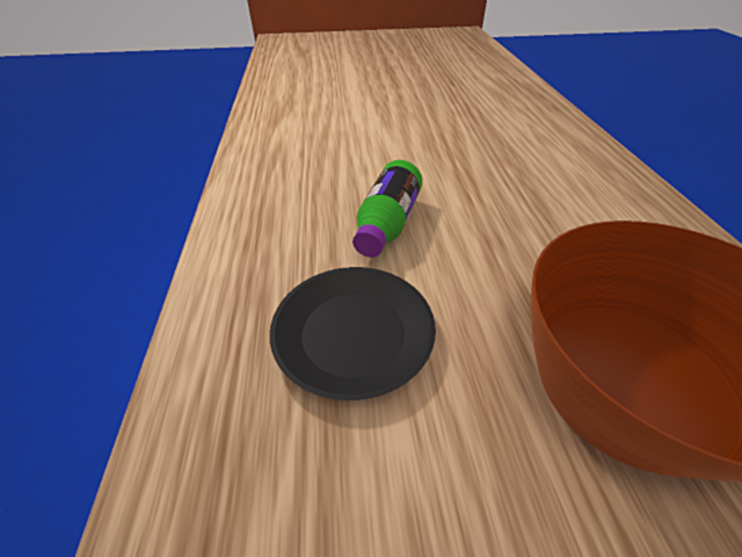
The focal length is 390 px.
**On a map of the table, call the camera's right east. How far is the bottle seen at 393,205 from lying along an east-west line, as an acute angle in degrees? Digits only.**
71

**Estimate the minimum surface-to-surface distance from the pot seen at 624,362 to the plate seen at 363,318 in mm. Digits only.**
71

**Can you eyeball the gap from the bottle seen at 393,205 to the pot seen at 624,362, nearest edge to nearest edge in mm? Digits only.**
140

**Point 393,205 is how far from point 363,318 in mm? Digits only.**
118

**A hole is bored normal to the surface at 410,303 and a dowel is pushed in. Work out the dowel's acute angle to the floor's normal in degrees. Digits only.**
30

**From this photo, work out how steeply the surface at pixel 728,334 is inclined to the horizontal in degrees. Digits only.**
69

